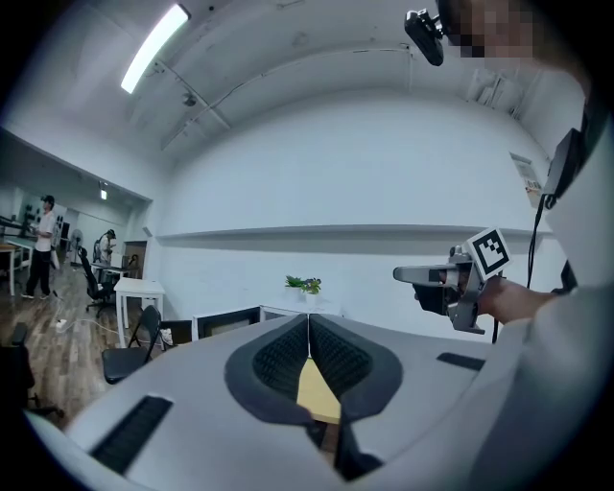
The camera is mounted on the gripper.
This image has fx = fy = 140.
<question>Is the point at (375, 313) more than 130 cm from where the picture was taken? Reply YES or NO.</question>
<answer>NO.</answer>
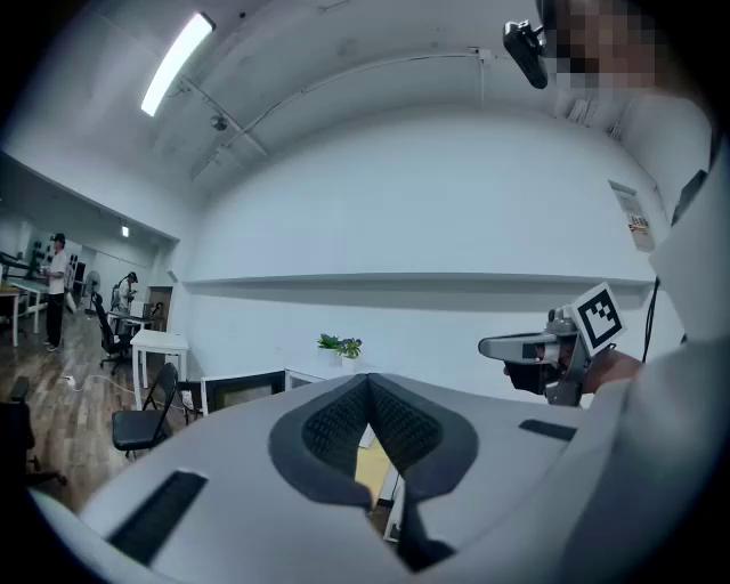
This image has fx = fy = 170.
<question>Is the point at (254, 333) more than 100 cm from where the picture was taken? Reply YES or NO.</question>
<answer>YES.</answer>
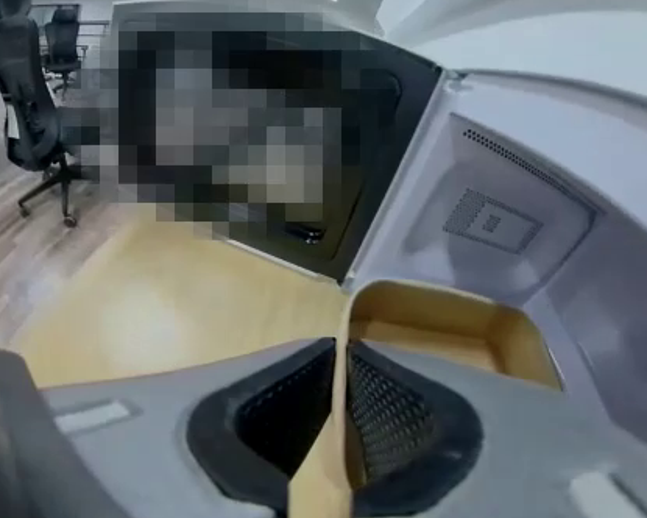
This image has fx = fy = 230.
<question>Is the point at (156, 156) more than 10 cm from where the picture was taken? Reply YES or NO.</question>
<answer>YES.</answer>
